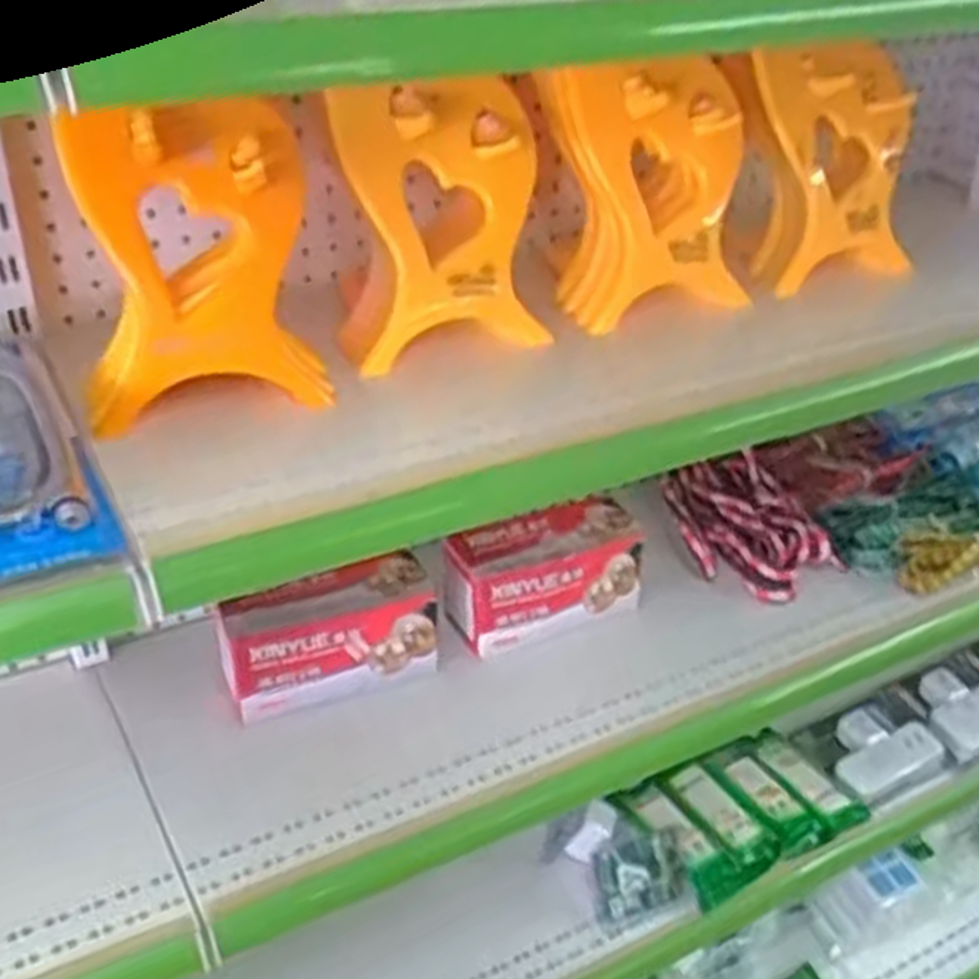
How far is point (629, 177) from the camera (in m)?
0.934
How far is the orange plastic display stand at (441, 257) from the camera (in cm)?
91.4
